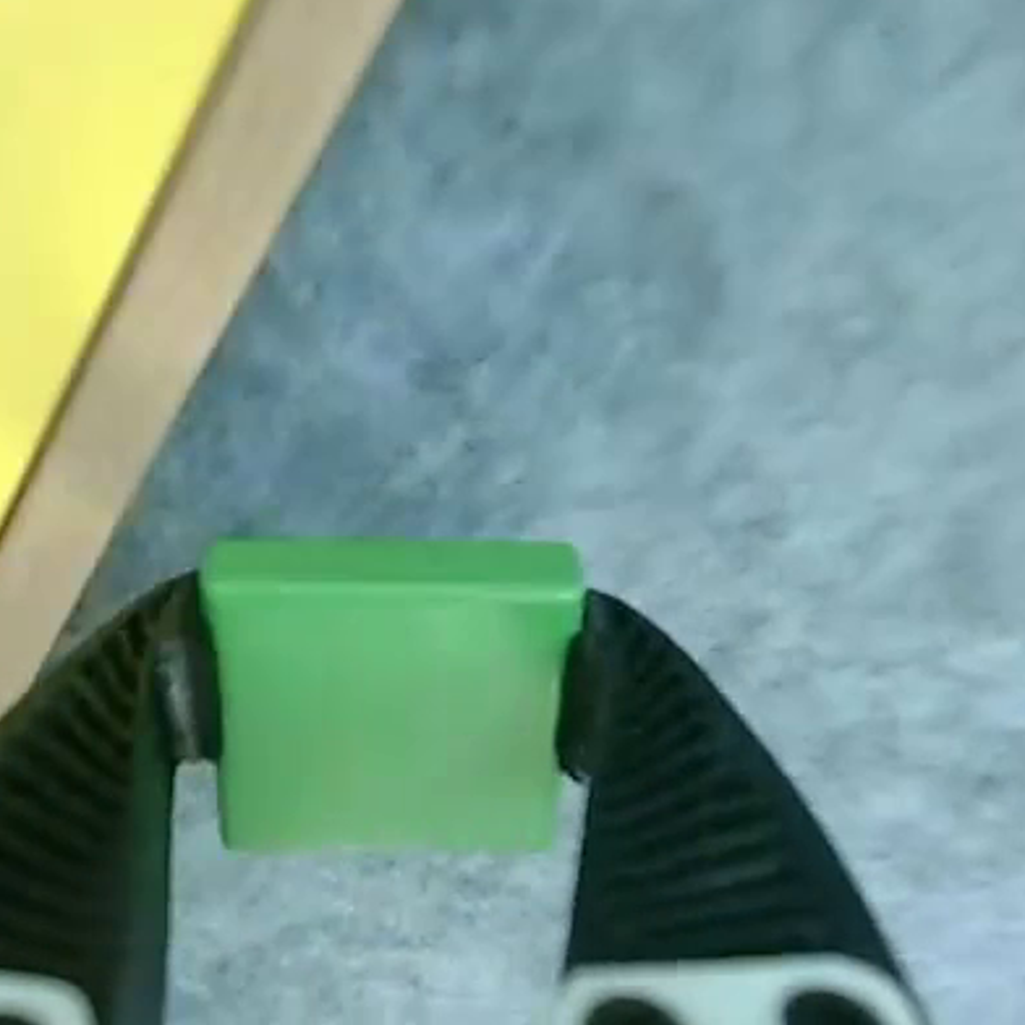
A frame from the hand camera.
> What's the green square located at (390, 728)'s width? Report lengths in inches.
Around 1.3in across.
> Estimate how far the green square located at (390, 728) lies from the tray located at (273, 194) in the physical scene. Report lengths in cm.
Best guess: 5.4cm.
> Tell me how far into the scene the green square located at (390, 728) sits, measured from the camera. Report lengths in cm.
Depth: 11.9cm.
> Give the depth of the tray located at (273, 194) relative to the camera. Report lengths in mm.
The tray located at (273, 194) sits about 109mm away.
